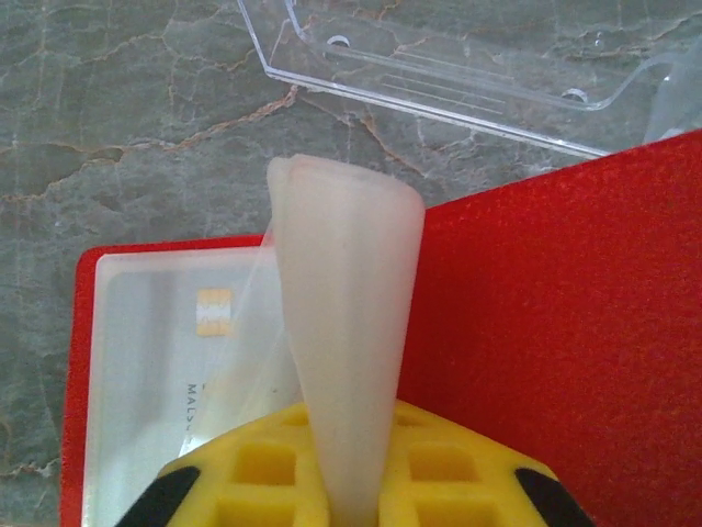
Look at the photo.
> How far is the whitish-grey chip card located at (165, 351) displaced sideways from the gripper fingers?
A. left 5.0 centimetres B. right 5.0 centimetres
A
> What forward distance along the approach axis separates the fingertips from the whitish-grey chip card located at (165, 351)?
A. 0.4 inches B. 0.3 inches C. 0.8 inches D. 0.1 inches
C
